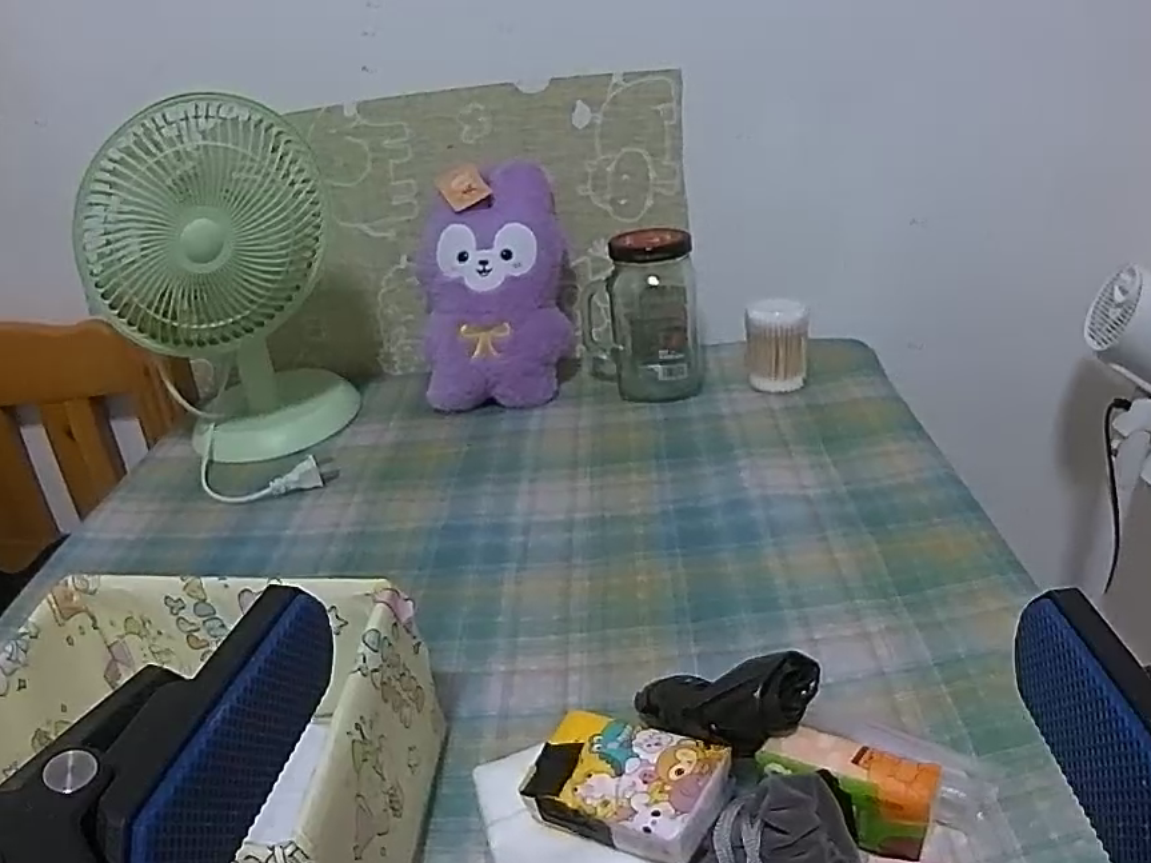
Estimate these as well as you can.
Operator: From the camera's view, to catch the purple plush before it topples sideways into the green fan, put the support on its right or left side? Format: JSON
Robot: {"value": "left"}
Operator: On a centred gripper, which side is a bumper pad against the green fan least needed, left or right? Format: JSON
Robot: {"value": "right"}
